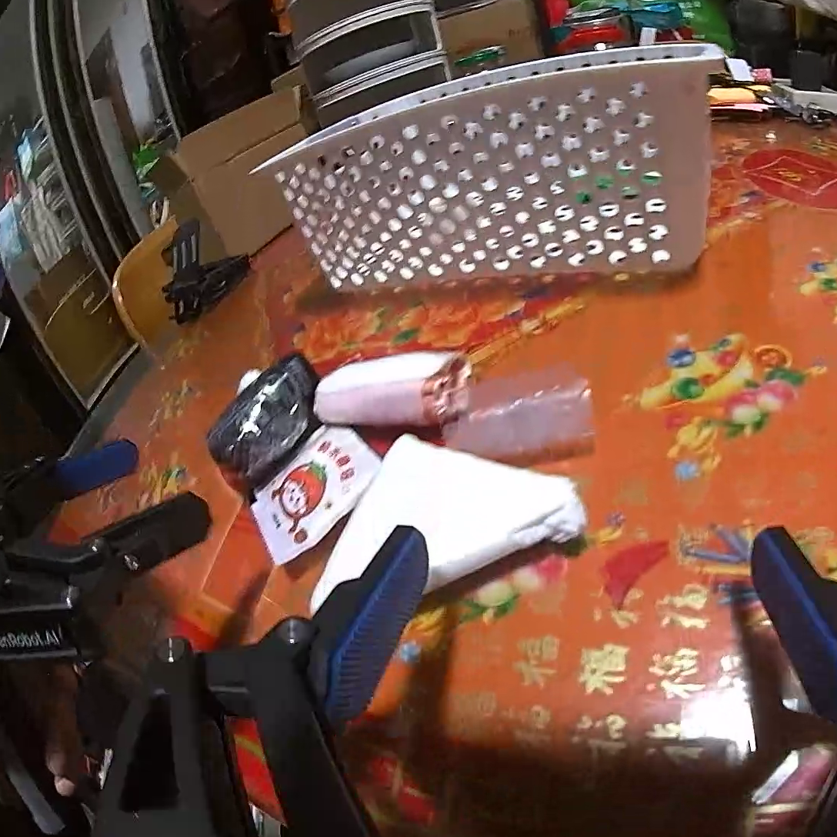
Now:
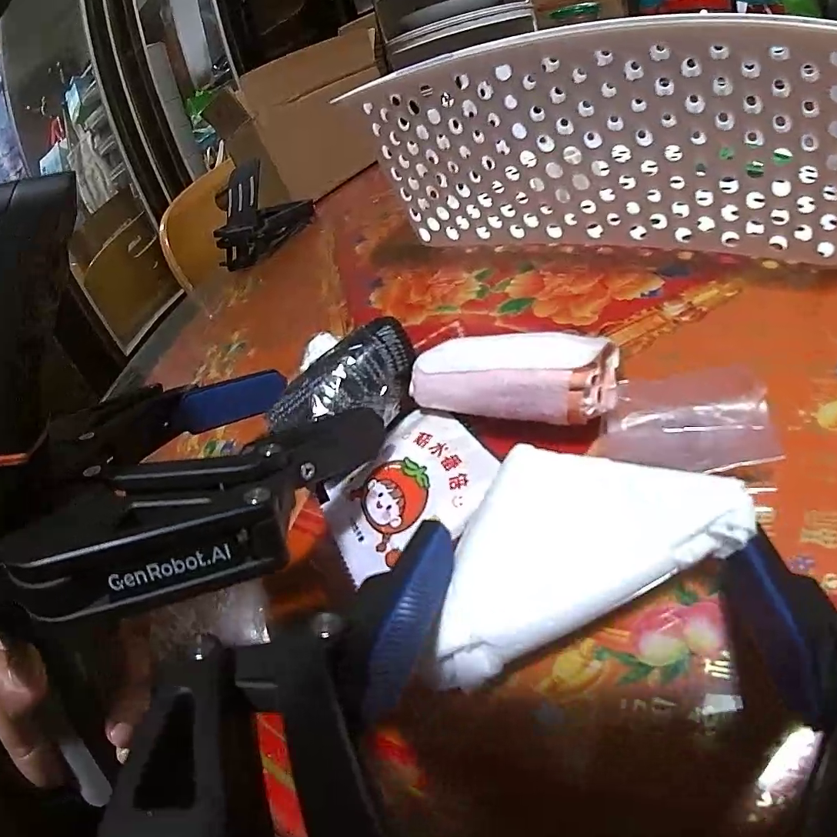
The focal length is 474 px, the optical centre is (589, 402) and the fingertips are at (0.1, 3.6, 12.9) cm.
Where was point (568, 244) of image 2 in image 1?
[450, 280]
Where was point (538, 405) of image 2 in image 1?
[403, 410]
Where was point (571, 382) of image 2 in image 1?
[423, 389]
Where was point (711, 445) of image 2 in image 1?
[538, 428]
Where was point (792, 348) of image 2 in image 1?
[629, 345]
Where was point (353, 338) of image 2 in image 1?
[269, 370]
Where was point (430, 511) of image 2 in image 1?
[326, 498]
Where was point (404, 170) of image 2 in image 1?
[313, 228]
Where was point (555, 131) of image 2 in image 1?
[422, 186]
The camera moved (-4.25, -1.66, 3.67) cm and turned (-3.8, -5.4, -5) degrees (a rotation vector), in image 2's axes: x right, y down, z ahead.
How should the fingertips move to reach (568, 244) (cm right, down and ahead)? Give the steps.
Same point in image 1: (450, 280)
Lens distortion: too large to triangulate
Depth ~ 24.6 cm
Right of the camera ~ -1.1 cm
Down from the camera ~ -8.6 cm
Offset = (right, down, depth) - fingertips = (-1.1, -8.6, 24.6) - (0.1, 3.6, 12.9) = (-1.2, -12.2, 11.7) cm
Between the fingers? no
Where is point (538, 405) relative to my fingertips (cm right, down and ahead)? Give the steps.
Same point in image 1: (403, 410)
Lens distortion: too large to triangulate
Depth ~ 15.8 cm
Right of the camera = (x - centre x) * depth / focal length = (538 - 589) * 15.8 / 474 = -1.7 cm
Down from the camera = (y - centre y) * depth / focal length = (405 - 402) * 15.8 / 474 = 0.1 cm
Offset = (right, down, depth) - fingertips = (-1.7, 0.1, 15.8) - (0.1, 3.6, 12.9) = (-1.8, -3.5, 2.9) cm
Between the fingers? no
